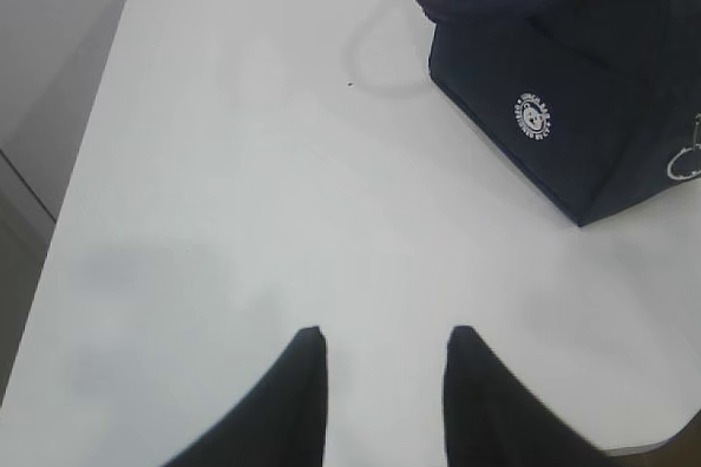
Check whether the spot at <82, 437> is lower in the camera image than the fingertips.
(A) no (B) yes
B
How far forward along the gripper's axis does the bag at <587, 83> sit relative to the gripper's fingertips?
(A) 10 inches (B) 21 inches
A
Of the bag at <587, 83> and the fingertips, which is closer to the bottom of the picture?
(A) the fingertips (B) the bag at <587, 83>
A
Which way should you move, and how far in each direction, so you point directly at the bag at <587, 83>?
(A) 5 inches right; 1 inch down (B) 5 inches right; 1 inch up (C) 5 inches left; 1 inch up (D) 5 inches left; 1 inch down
B
